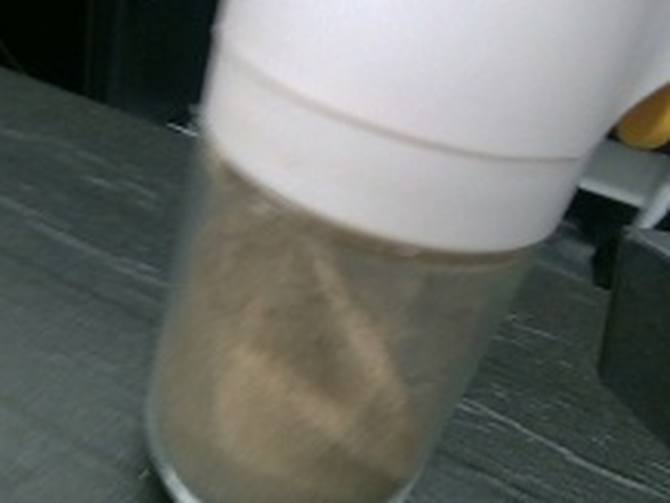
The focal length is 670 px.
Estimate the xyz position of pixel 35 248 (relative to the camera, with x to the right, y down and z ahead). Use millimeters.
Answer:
(-88, -1, 186)

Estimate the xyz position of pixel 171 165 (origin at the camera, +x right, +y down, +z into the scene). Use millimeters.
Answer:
(-62, -33, 247)

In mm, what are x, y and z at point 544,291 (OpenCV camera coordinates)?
(71, 13, 250)

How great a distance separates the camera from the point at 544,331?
0.754 feet

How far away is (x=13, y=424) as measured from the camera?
0.140 meters

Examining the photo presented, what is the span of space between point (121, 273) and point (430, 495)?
0.329 feet

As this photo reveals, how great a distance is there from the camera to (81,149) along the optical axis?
9.31 inches

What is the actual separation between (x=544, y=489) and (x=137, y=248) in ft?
0.416

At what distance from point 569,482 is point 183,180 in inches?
5.97

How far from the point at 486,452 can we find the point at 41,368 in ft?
0.366

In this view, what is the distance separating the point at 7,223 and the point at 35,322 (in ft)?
0.144

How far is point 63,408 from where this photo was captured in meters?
0.148

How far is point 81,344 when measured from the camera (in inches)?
6.48

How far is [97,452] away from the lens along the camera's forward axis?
142 mm

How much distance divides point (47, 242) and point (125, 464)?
0.260 ft

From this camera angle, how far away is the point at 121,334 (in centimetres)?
17.2

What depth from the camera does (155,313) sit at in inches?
7.17

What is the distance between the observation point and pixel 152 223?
21.4 centimetres
